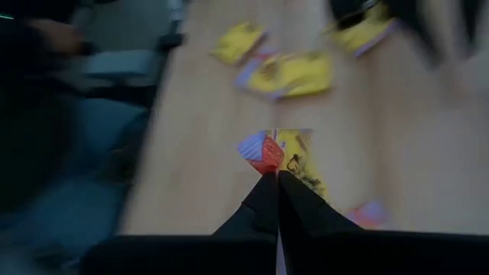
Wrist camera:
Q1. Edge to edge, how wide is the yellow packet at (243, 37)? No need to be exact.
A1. 83 mm

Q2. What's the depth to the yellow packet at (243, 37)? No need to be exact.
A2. 407 mm

